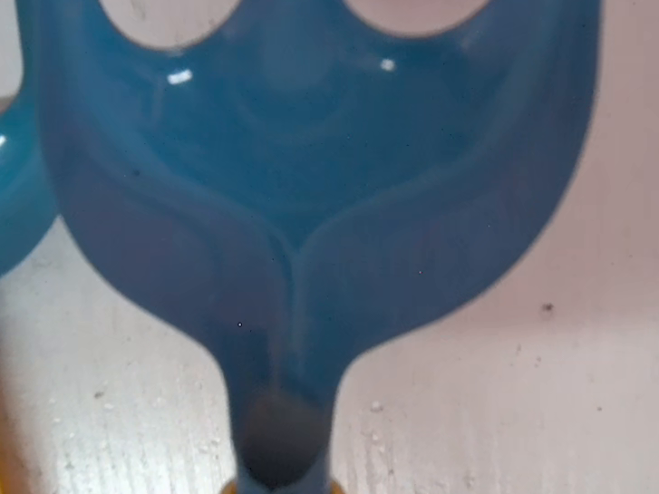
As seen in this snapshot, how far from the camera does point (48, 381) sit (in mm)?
138

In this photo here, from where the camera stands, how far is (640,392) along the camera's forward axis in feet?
0.480

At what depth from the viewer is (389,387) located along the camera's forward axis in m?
0.143

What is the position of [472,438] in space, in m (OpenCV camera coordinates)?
(0.034, 0.043, 0.146)

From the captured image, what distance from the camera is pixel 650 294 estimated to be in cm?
14.3

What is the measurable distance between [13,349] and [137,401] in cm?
3.0

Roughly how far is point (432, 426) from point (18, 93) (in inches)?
4.53

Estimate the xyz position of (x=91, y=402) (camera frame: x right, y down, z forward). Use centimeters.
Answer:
(-5.7, 3.4, 13.9)

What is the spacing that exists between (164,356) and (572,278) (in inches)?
3.75

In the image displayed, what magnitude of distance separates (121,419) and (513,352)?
0.093 metres

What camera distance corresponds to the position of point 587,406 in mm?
146

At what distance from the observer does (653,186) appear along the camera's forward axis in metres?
0.140

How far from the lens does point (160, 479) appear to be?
143mm

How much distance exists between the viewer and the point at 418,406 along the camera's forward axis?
0.472 feet

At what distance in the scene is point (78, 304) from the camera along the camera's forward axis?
13.6 cm

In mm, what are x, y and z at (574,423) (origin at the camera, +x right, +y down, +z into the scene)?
(58, 39, 147)
